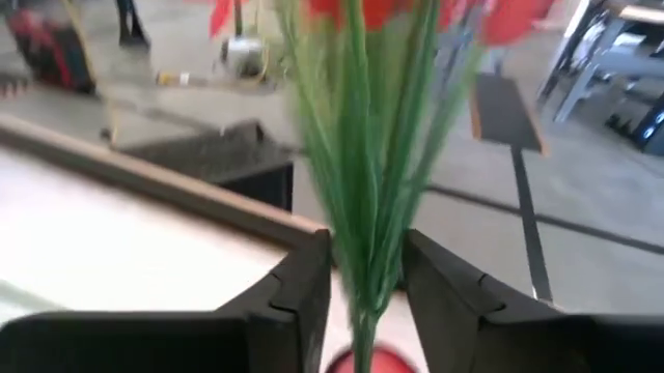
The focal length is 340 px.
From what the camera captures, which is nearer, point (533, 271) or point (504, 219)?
point (533, 271)

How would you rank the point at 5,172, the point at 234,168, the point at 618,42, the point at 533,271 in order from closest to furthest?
the point at 5,172
the point at 234,168
the point at 533,271
the point at 618,42

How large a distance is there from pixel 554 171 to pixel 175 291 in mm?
2432

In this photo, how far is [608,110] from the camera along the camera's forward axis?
3.03 metres

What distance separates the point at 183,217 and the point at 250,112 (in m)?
1.99

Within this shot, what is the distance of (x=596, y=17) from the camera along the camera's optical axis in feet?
8.55

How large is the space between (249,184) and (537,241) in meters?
1.45

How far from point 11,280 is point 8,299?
0.066 ft

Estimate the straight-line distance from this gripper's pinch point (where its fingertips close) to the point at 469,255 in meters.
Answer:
1.53

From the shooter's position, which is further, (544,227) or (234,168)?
(544,227)

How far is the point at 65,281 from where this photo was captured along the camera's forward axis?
0.896 ft

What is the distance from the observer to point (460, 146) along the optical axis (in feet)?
7.36

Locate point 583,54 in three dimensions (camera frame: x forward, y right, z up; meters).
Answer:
(2.749, 2.038, 1.106)

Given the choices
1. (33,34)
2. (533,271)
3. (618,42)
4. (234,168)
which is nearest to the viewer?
(234,168)

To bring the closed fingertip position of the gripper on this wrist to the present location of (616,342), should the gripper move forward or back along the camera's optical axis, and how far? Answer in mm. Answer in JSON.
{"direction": "back", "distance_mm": 74}

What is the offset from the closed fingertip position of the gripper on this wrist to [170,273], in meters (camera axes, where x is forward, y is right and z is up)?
(0.180, -0.154, -0.055)

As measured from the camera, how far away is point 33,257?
287mm

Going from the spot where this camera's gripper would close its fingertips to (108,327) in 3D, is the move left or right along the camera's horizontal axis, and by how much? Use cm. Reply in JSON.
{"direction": "left", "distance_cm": 3.5}

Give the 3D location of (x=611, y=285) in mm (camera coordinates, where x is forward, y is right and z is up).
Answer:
(1458, 1204, -427)

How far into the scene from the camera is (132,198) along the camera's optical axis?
0.35m

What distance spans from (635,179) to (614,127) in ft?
2.66

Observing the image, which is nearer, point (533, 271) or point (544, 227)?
point (533, 271)

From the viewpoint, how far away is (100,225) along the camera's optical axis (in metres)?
0.32

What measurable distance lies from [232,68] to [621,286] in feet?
9.19

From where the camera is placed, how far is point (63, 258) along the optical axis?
28.9 centimetres

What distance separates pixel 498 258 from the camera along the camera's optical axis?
150.1 cm

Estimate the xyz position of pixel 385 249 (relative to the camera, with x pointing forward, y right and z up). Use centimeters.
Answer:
(10.1, 1.5, -1.8)
